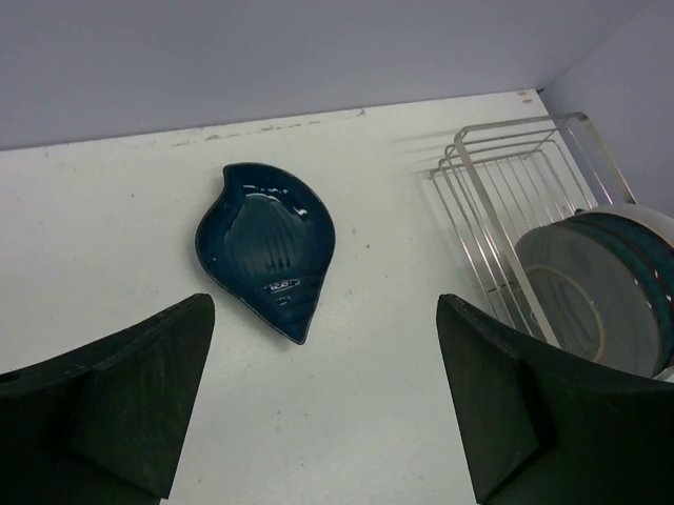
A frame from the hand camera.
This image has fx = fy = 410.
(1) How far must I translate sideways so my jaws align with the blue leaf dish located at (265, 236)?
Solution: 0.076 m left.
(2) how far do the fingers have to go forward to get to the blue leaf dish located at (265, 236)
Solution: 0.225 m.
